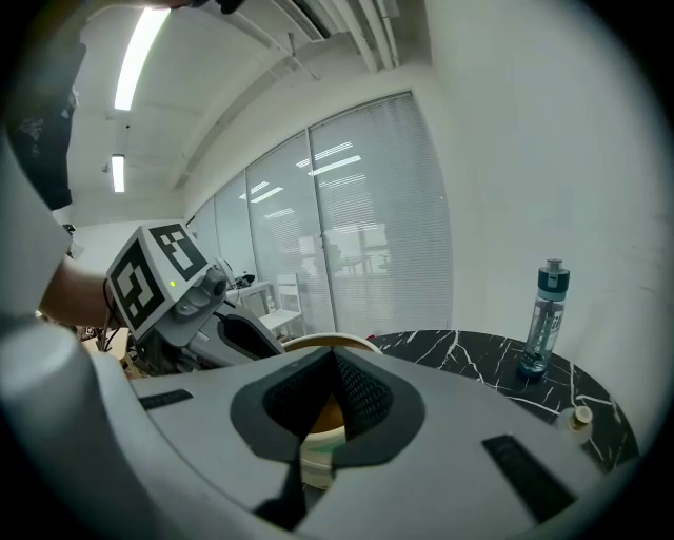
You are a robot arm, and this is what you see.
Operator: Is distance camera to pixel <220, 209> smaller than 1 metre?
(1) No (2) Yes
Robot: (1) No
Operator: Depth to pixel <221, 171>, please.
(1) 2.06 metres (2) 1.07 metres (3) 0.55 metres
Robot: (1) 2.06 metres
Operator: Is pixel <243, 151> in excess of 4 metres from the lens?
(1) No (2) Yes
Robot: (1) No
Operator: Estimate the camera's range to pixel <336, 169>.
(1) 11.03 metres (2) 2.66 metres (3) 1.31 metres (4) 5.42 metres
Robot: (3) 1.31 metres
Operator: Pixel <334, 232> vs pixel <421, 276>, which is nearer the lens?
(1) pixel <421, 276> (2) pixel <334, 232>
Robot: (1) pixel <421, 276>
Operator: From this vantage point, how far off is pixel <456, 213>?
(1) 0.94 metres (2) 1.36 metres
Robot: (1) 0.94 metres
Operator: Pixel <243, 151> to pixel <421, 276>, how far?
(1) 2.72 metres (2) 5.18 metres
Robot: (1) 2.72 metres
